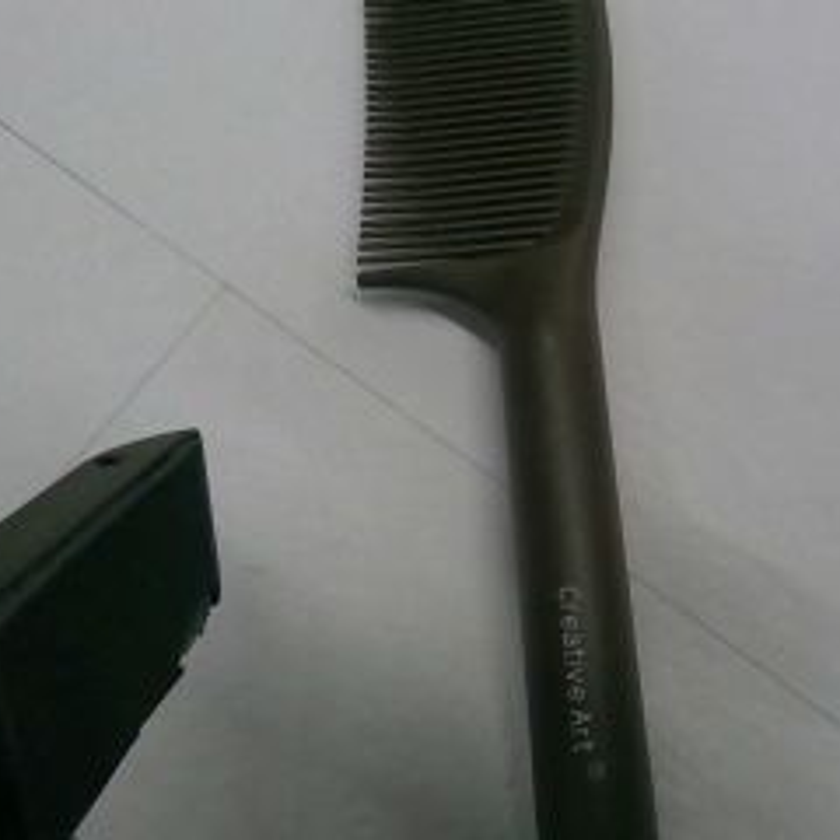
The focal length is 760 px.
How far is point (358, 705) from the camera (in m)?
0.138
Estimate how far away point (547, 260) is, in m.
0.144
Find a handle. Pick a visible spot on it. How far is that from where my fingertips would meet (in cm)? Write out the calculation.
Where the fingertips would meet: at (576, 478), depth: about 11.2 cm
Handle: at (586, 726), depth: about 12.3 cm
Ahead = object depth - fingertip depth = 12.3 - 11.2 = 1.1 cm
Right of the fingertips: about 0.3 cm
Down from the fingertips: about 4.1 cm
Straight-line distance = sqrt(ahead^2 + right^2 + down^2) = sqrt(1.1^2 + 0.3^2 + 4.1^2) = 4.3 cm
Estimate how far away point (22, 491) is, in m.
0.144
